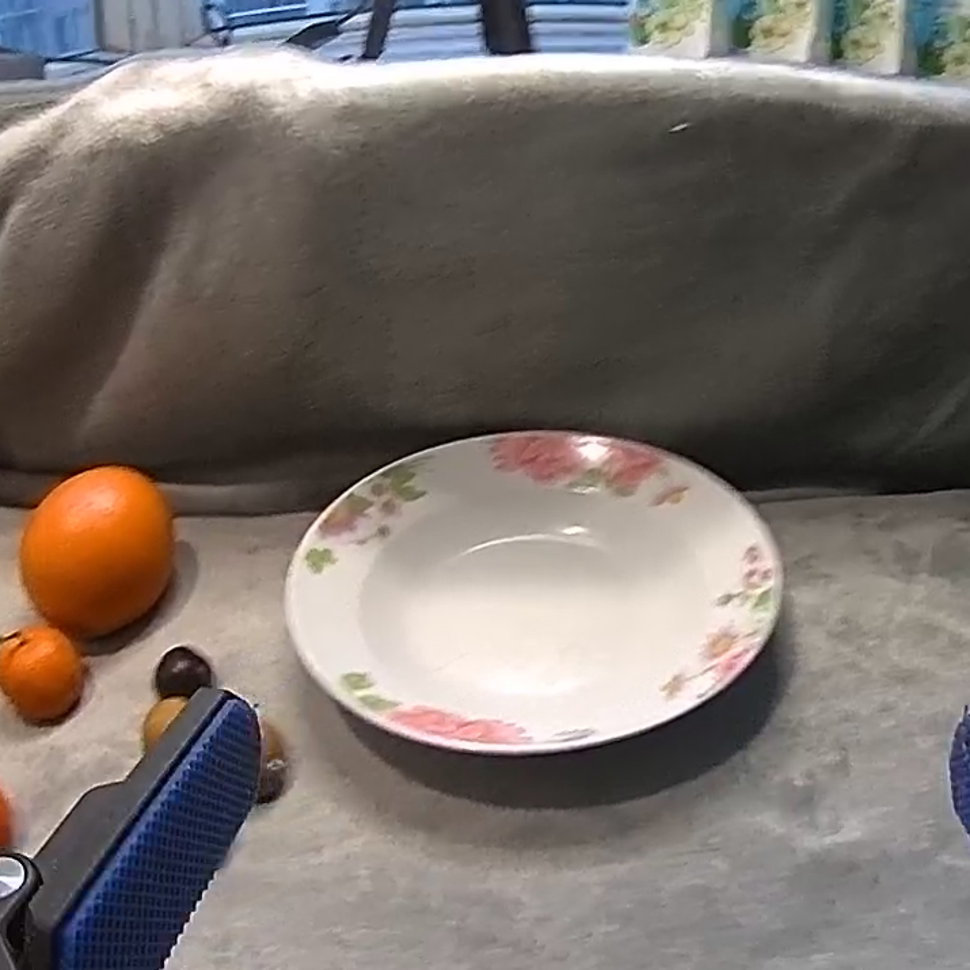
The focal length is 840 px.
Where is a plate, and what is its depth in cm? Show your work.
Location: (528, 592)
Endpoints: (286, 592), (780, 592)
Span in pixels = 780 - 286 = 494 px
Real span ≈ 17.7 cm
Distance from the camera = focal length × real span / span in pixels = 840 × 17.7 / 494 = 30.1 cm
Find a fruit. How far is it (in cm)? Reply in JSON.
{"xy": [99, 536], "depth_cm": 27.9}
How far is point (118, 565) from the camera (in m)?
0.28
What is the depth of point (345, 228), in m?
0.31
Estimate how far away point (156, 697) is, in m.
0.27
